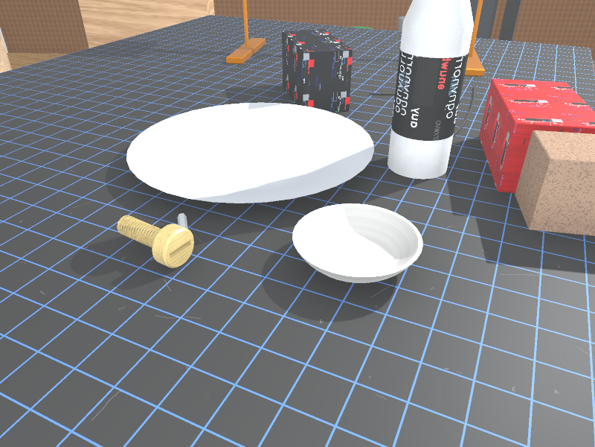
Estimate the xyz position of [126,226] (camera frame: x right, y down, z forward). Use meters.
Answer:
(-0.129, 0.003, 0.360)

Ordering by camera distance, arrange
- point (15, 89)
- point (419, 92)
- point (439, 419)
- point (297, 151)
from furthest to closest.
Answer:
point (15, 89) → point (297, 151) → point (419, 92) → point (439, 419)

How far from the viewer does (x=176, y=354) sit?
0.917 feet

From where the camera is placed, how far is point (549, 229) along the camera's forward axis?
38.6cm

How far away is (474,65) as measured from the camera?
0.77 metres

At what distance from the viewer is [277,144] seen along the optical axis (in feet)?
1.73

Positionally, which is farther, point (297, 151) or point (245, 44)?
point (245, 44)

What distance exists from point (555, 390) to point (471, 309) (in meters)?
0.07

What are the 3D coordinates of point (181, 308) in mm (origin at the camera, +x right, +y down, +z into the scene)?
(-76, 56, 312)

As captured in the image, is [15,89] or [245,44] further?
[245,44]

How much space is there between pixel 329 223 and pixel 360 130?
0.19 m

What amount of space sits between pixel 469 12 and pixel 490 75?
1.351ft

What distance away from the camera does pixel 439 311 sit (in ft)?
1.02

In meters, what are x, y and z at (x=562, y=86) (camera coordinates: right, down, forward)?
(0.276, -0.143, 0.495)

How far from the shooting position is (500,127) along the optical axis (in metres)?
0.46

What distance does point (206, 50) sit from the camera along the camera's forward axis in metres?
0.92

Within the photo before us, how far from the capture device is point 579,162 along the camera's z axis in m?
0.35

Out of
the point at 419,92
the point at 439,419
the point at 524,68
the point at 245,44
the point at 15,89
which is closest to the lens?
the point at 439,419

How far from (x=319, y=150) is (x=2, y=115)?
0.43 meters

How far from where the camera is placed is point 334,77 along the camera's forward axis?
599mm

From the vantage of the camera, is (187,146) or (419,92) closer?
(419,92)

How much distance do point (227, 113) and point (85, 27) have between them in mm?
1520

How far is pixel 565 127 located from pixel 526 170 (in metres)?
0.05
